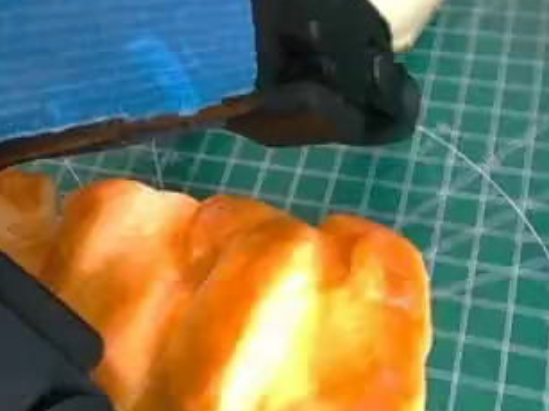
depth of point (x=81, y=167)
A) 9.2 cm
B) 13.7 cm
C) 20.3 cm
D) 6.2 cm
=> C) 20.3 cm
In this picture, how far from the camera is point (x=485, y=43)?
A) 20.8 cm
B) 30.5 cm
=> A) 20.8 cm
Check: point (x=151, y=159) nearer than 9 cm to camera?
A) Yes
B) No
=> B) No
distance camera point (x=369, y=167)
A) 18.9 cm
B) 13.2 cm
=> A) 18.9 cm
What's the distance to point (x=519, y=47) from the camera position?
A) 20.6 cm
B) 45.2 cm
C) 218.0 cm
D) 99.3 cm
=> A) 20.6 cm
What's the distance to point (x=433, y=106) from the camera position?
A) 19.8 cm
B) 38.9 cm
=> A) 19.8 cm
